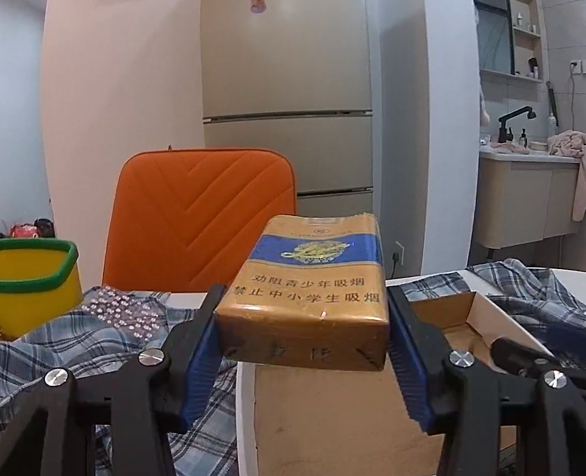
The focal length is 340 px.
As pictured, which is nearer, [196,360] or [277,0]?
[196,360]

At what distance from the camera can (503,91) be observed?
1.497 meters

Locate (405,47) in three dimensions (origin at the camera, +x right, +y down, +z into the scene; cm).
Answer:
(45.4, -76.0, 115.3)

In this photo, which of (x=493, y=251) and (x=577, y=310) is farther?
(x=493, y=251)

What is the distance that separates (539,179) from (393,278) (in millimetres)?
845

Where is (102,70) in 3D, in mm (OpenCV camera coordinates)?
(-893, -746, 1242)

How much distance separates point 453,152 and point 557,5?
1.507 meters

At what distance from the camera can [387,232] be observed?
1591 millimetres

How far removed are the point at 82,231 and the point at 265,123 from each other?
3.841 feet

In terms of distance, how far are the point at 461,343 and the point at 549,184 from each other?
143.3 cm

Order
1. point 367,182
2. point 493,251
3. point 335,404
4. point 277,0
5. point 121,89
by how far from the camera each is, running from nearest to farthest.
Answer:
point 335,404 < point 277,0 < point 367,182 < point 121,89 < point 493,251

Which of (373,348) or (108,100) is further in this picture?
(108,100)

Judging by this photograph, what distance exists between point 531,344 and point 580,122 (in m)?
1.979

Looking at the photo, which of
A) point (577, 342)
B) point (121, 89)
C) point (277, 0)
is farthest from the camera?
point (121, 89)

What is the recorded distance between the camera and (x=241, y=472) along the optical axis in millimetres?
151

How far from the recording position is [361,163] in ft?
3.388

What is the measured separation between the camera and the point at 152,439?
0.053 meters

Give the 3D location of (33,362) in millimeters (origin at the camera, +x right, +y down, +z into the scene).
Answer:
(-210, 108, 202)

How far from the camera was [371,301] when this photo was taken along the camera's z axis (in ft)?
0.325

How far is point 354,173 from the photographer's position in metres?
1.040

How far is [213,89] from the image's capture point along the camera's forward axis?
901 mm

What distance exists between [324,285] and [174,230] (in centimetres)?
45.6

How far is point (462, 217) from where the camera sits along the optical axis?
1.228m
